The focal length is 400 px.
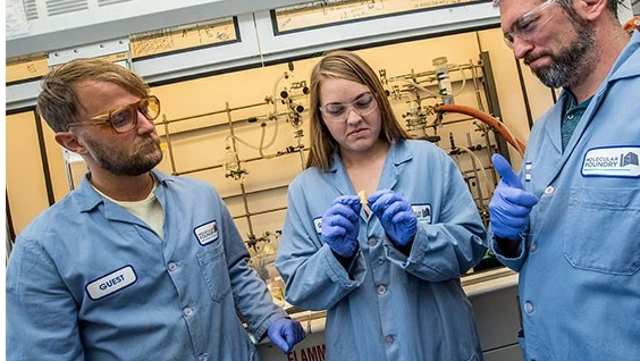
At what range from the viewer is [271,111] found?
3.20m

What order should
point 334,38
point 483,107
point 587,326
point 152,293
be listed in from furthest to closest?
point 483,107 > point 334,38 > point 152,293 > point 587,326

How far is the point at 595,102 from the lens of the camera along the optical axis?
0.84m

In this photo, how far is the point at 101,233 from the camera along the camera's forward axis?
3.95ft

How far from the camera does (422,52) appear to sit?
336cm

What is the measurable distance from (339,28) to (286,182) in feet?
6.13

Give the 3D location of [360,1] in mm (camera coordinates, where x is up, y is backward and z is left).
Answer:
(787, -1709, -179)

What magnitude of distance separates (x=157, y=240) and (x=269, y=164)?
2.20 metres

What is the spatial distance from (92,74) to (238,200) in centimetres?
221

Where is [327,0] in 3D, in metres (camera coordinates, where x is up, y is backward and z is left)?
(0.78, -1.70, -0.03)

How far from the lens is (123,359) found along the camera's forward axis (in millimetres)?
1174

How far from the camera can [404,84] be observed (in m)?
3.14

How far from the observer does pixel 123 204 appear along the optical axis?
1.29 m

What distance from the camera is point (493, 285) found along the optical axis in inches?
58.2

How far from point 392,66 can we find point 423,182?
2.38 meters

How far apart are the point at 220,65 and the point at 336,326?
120cm

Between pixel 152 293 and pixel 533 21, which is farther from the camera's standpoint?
pixel 152 293

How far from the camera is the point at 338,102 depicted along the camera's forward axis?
1.24 metres

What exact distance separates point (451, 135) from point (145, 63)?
2376mm

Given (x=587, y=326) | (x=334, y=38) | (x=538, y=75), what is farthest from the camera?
(x=334, y=38)

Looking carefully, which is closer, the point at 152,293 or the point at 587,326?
the point at 587,326

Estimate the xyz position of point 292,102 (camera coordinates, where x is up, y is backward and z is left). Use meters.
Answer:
(0.48, -2.44, 0.17)

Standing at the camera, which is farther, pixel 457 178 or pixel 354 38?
pixel 354 38
